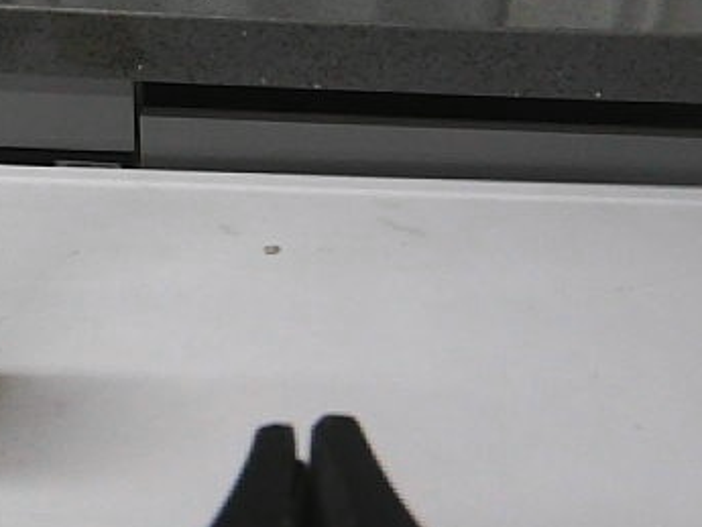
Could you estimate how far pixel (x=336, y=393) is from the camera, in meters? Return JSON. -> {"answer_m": 0.415}
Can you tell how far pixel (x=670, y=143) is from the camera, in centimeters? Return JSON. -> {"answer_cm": 59.9}
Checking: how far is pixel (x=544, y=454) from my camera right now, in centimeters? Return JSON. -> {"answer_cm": 38.9}
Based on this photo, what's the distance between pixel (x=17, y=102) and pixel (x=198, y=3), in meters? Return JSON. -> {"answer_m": 0.121}
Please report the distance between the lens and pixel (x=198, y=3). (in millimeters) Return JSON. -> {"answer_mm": 557}
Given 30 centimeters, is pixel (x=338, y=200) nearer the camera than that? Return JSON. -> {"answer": false}
